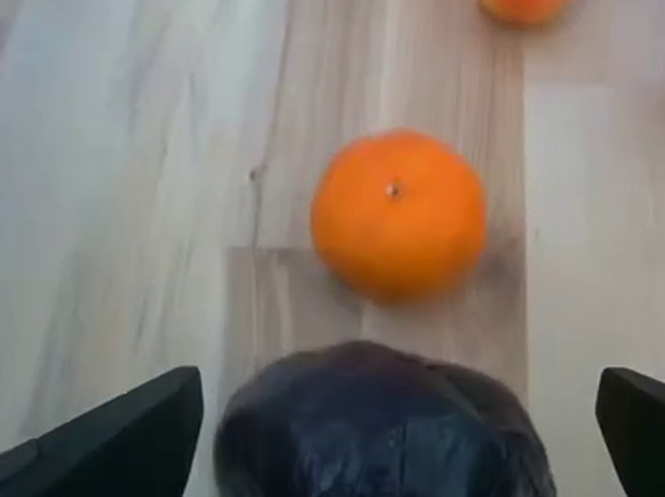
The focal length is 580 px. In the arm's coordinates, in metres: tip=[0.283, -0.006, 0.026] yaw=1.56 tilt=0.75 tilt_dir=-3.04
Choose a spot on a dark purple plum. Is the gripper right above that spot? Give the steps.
Dark purple plum: pixel (387, 474)
Where the gripper would land: (412, 393)
Error right in the picture ≈ -0.004 m
Error up in the picture ≈ -0.016 m
Picture right, in the arm's axes = (cos(yaw), sin(yaw)) = (cos(1.56), sin(1.56)) = (0.011, 1.000)
Picture up, in the arm's axes = (-sin(yaw), cos(yaw)) = (-1.000, 0.011)
Move = error right × picture right + error up × picture up = -0.004 × (0.011, 1.000) + (-0.016) × (-1.000, 0.011) = (0.016, -0.004) m
New position = tip + move = (0.283, -0.006) + (0.016, -0.004) = (0.299, -0.010) m
Length of the move = √(0.016² + (-0.004)²) = 0.016 m
Lined up (within 0.02 m)? 0.016 < 0.02, so yes
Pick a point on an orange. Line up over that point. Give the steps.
Orange: pixel (398, 214)
Where the gripper would land: (412, 393)
Error right in the picture ≈ -0.001 m
Error up in the picture ≈ 0.044 m
Picture right, in the arm's axes = (cos(yaw), sin(yaw)) = (cos(1.56), sin(1.56)) = (0.011, 1.000)
Picture up, in the arm's axes = (-sin(yaw), cos(yaw)) = (-1.000, 0.011)
Move = error right × picture right + error up × picture up = -0.001 × (0.011, 1.000) + 0.044 × (-1.000, 0.011) = (-0.044, -0.001) m
New position = tip + move = (0.283, -0.006) + (-0.044, -0.001) = (0.239, -0.007) m
Length of the move = √((-0.044)² + (-0.001)²) = 0.044 m
Already lined up (within 0.02 m)? 0.044 ≥ 0.02, so no
